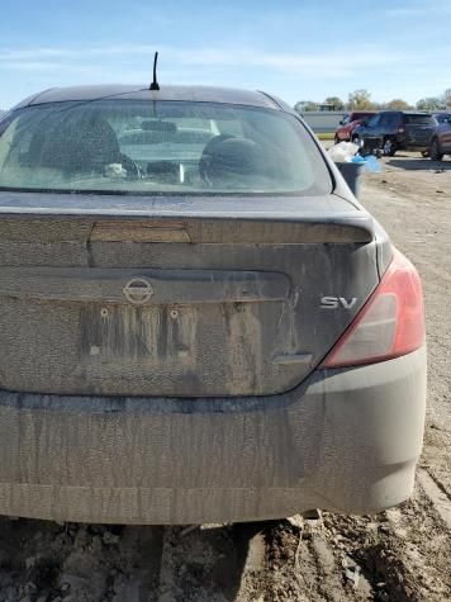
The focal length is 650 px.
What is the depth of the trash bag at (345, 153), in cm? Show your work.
Endpoints: (327, 150), (358, 150)
Physical size ≈ 30.2 cm
Size in the image = 358 − 327 = 31 px
Distance from the camera = focal length × physical size / size in the image = 650 × 30.2 / 31 = 633.2 cm
